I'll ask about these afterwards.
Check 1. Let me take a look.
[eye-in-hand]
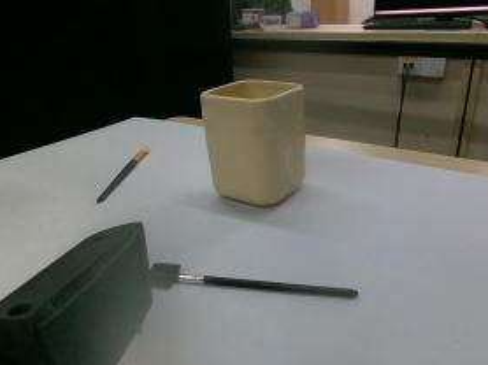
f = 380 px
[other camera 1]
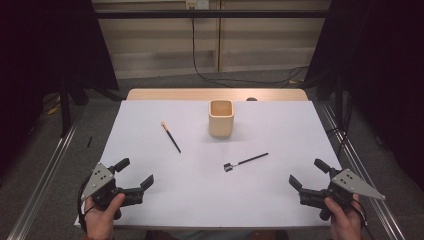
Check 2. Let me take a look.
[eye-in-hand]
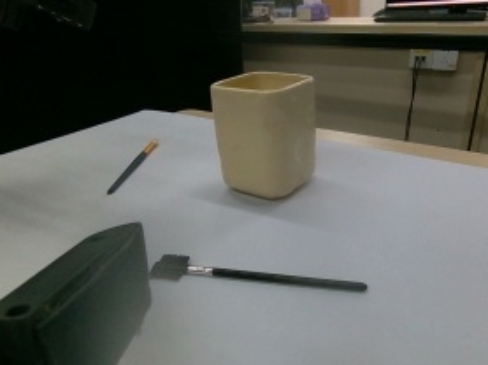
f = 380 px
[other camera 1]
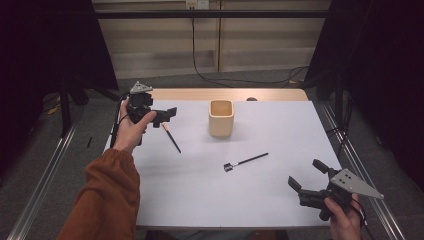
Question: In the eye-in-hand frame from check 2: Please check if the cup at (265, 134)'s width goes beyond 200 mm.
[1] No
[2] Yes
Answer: 1

